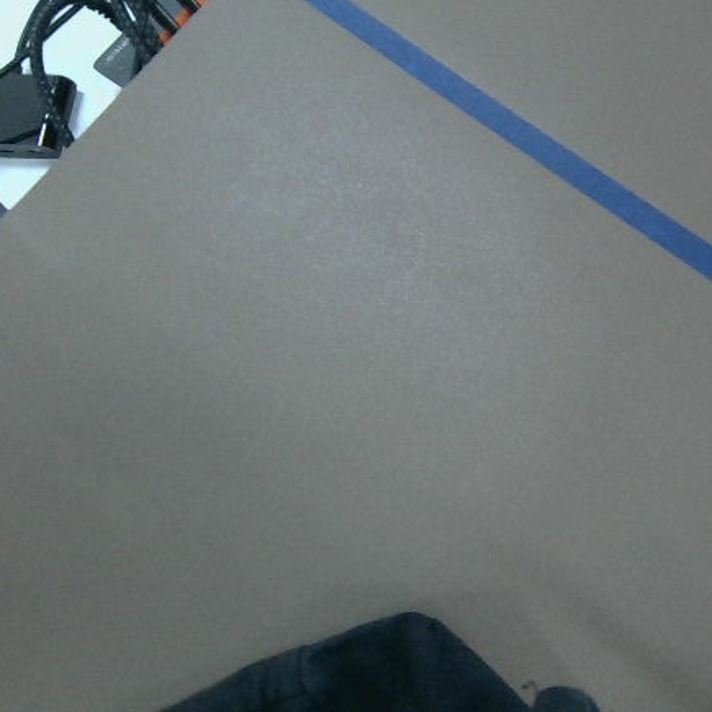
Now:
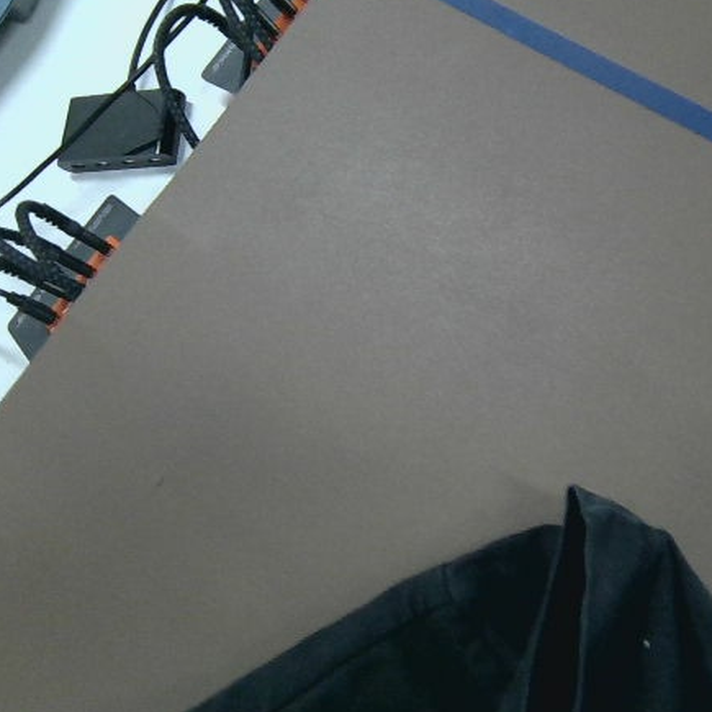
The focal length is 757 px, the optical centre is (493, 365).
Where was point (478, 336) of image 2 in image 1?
[517, 469]
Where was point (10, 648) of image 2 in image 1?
out of view
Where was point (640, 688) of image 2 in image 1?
out of view
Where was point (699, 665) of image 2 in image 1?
out of view
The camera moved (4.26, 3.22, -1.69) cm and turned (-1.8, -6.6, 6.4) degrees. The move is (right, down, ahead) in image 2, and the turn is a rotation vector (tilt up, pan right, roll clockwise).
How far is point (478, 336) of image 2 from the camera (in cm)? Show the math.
Match in image 1: (517, 469)
Lens distortion: small
With the camera's turn undone = (517, 469) rotated by (1.8, 6.6, -6.4) degrees = (615, 438)
Shift in x = 615 - 478 = 137 px
Pixels from centre = 615 - 493 = 122 px
Depth = (focal length * move right - pixels from centre * move ahead) / shift = (757 * 4.26 - 122 * (-1.69)) / 137 = (3224.82 - (-206.18)) / 137 = 3431 / 137 = 25.0 cm
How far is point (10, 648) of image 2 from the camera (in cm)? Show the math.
Match in image 1: out of view, so can't triangulate
Estimated depth ~ 26.6 cm
